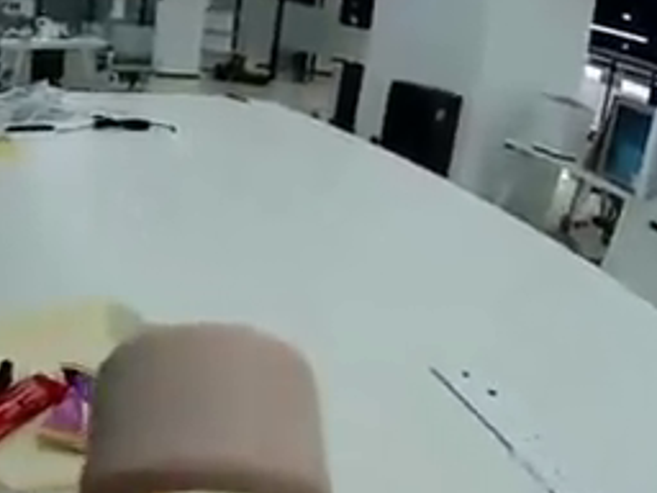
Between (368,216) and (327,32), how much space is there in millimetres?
6015

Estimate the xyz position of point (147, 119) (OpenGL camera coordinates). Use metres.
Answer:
(-0.477, 0.355, -1.393)

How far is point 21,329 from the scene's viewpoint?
0.41 m

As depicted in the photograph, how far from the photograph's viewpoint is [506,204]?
326.9cm

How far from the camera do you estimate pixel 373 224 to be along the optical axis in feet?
2.96

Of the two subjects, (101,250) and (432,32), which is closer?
(101,250)

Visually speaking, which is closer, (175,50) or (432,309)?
(432,309)

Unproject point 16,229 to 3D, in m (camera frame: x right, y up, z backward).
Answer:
(-0.401, 0.030, -0.623)

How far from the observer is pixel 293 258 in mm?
706

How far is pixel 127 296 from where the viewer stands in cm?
52.9

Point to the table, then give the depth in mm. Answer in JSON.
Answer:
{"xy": [417, 276], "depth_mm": 741}

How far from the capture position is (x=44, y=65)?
4.76 meters

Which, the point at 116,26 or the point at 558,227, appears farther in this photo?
the point at 116,26

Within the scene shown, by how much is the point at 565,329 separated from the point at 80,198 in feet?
2.39

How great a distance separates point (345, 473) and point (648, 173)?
2154 mm

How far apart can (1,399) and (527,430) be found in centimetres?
45.1

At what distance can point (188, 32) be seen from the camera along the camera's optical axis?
21.100ft

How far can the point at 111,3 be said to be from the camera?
621.4 centimetres
